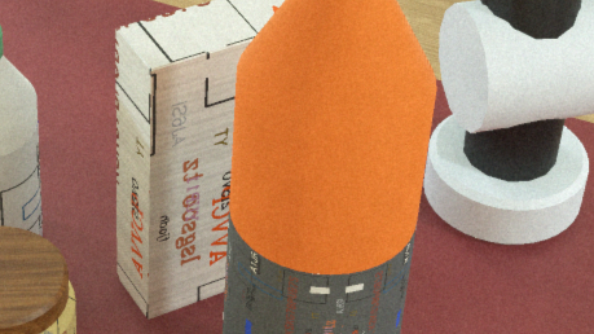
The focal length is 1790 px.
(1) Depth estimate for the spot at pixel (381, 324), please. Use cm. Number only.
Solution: 84.2
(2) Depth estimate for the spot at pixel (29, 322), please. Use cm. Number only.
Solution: 80.2
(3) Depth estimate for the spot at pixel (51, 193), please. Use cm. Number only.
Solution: 106.2
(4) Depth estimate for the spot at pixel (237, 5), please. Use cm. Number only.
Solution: 91.8
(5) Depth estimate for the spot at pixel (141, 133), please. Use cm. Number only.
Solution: 91.1
